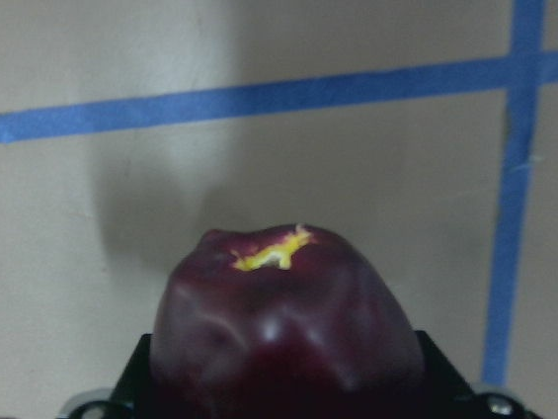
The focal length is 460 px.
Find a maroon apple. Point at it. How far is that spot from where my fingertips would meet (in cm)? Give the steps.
Where the fingertips would meet: at (281, 348), depth ≈ 16.0 cm
Maroon apple: at (279, 324), depth ≈ 13.3 cm
Ahead = object depth − fingertip depth = 13.3 − 16.0 = -2.7 cm
Right of the fingertips ≈ -0.3 cm
Down from the fingertips ≈ -1.7 cm
Distance = √(ahead² + right² + down²) = √((-2.7)² + (-0.3)² + (-1.7)²) = 3.2 cm
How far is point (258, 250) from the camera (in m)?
0.156
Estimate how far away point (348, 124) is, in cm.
15.2
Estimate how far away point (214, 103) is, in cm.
15.0
